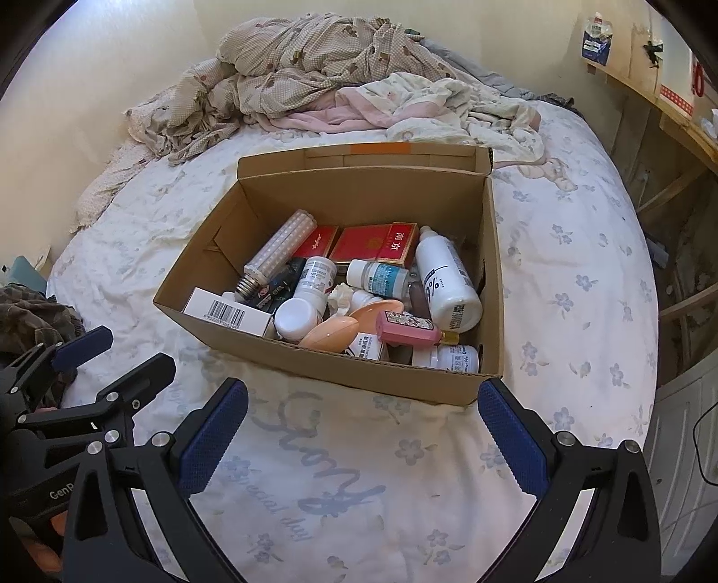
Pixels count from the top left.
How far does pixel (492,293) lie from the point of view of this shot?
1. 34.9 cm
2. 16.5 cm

2

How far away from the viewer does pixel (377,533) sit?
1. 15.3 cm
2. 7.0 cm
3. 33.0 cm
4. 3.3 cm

1

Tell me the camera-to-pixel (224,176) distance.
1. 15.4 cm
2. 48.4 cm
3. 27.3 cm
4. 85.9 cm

2

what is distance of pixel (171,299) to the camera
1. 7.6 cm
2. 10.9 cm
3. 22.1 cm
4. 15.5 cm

3

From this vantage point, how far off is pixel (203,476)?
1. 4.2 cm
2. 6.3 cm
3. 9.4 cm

2

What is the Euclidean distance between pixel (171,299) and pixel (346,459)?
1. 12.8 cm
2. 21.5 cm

2

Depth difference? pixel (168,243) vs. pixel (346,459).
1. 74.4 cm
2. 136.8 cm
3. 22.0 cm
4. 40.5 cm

3

